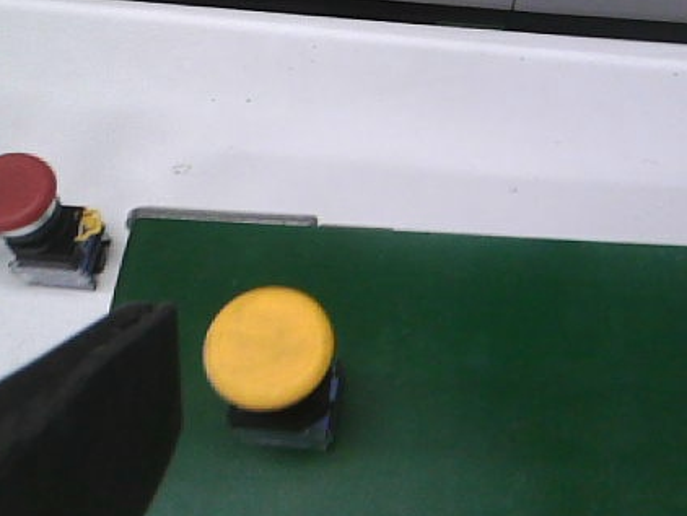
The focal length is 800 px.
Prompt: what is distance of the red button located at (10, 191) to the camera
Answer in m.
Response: approx. 0.33 meters

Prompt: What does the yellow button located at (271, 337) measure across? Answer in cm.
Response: approx. 4 centimeters

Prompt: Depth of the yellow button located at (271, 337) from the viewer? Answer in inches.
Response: approx. 10 inches

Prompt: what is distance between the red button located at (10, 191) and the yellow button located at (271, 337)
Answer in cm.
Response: approx. 15 centimeters

